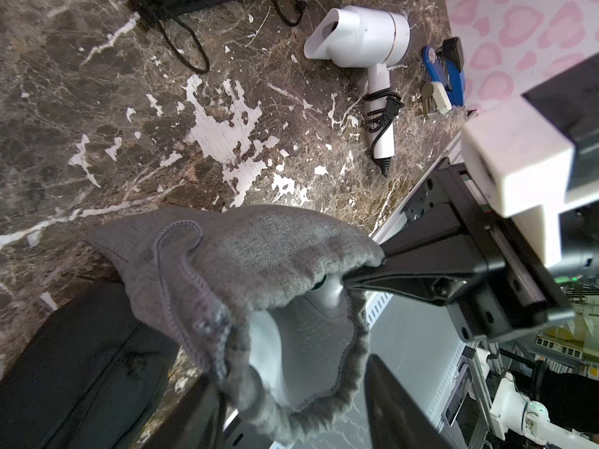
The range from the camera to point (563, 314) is 5 in.
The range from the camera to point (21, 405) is 6 in.
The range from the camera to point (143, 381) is 7 in.
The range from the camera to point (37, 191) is 8 in.
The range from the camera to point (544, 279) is 5 in.
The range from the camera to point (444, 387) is 27 in.
